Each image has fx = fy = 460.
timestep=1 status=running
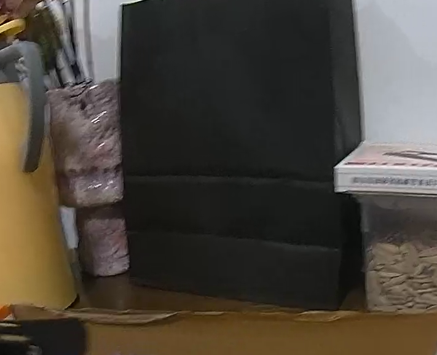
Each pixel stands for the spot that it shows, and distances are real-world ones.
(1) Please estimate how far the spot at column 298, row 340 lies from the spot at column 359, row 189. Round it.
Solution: roughly 0.13 meters
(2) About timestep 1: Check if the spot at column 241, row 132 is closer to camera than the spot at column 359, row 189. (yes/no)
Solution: no
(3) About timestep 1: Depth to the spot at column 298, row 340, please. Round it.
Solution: roughly 0.27 meters
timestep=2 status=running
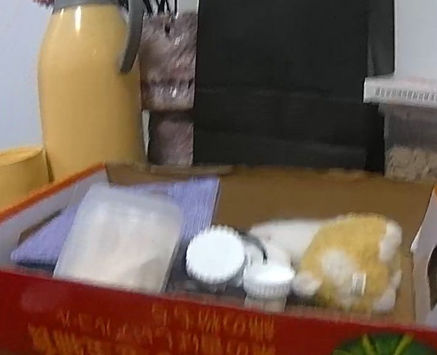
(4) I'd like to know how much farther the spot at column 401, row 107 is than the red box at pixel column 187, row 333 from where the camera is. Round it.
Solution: roughly 0.25 meters
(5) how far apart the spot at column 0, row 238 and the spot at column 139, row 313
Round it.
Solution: roughly 0.18 meters
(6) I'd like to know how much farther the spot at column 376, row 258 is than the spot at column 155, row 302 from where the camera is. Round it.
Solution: roughly 0.04 meters
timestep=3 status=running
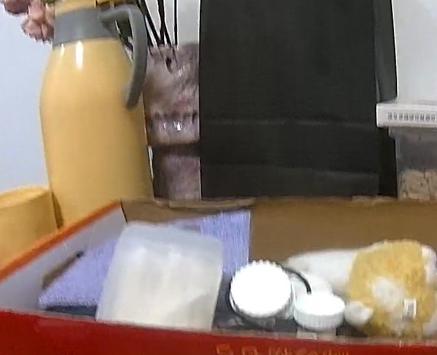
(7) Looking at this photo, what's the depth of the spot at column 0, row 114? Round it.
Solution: roughly 1.10 meters
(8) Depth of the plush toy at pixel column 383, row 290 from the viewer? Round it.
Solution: roughly 0.24 meters
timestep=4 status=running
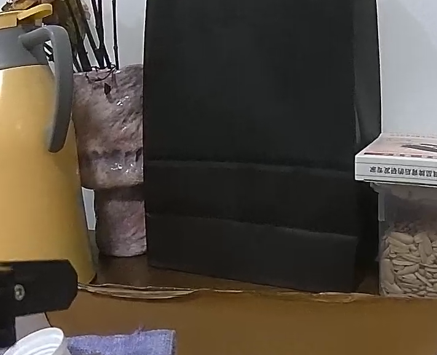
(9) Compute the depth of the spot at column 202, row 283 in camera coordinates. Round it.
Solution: roughly 0.49 meters
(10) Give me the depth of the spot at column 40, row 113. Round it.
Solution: roughly 0.44 meters
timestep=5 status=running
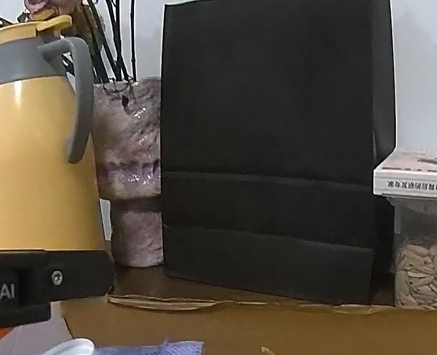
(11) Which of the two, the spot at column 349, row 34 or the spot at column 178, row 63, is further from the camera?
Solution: the spot at column 178, row 63
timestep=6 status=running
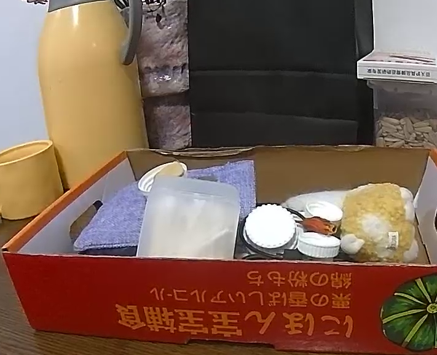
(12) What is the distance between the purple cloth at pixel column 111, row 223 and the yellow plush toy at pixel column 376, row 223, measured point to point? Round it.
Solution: roughly 0.20 meters
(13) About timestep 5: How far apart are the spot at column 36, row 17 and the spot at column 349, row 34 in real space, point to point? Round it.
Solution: roughly 0.34 meters
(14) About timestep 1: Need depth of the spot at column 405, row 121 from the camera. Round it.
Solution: roughly 0.47 meters
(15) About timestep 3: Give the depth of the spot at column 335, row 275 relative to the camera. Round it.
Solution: roughly 0.29 meters
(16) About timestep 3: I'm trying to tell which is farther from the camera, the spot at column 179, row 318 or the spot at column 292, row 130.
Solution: the spot at column 292, row 130
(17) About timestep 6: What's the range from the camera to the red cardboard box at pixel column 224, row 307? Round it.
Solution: roughly 0.27 meters
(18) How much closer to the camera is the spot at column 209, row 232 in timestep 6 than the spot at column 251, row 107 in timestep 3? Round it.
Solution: 0.29 meters
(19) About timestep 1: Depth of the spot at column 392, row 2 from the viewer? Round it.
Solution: roughly 0.45 meters
